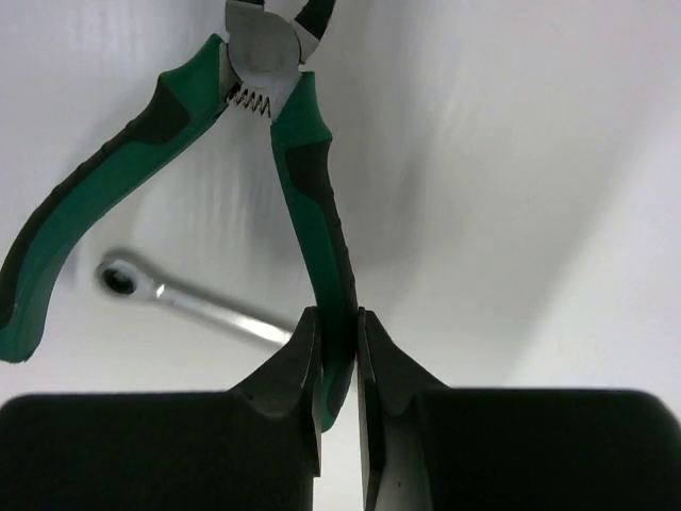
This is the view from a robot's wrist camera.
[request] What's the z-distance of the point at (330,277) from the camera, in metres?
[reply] 0.126 metres
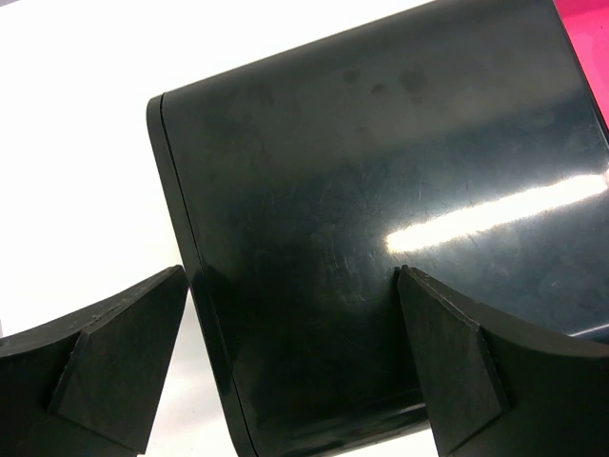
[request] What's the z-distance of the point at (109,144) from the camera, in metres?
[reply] 0.371 metres
